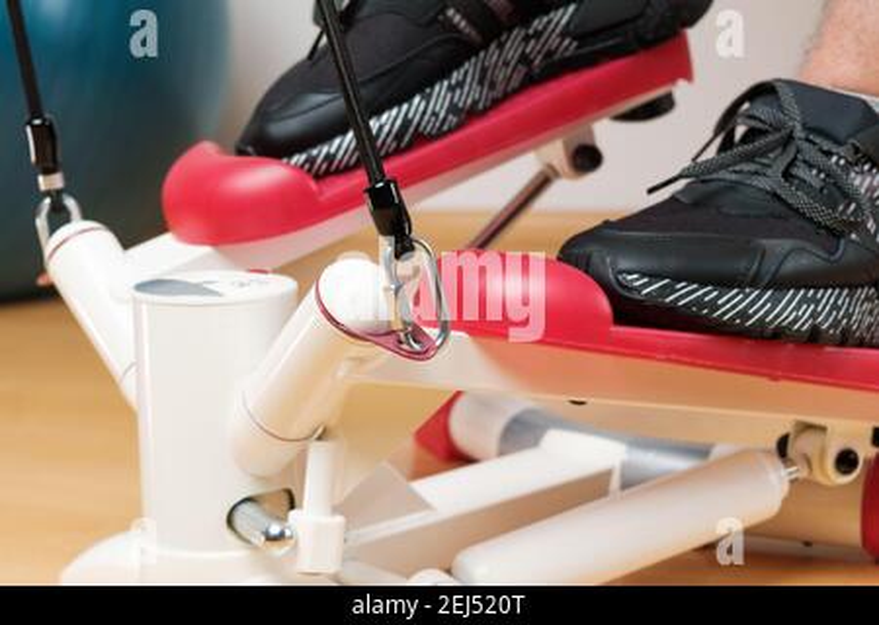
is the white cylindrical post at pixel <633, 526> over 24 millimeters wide yes
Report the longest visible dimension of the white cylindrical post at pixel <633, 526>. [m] 0.180 meters or so.
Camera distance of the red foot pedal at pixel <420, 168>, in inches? Depth: 51.2 inches.
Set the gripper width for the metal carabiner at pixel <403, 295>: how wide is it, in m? Roughly 0.025 meters.
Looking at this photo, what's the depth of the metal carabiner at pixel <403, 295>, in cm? Depth: 97.8 centimeters.
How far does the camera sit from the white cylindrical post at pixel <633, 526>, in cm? I'd say 115.9 centimeters.
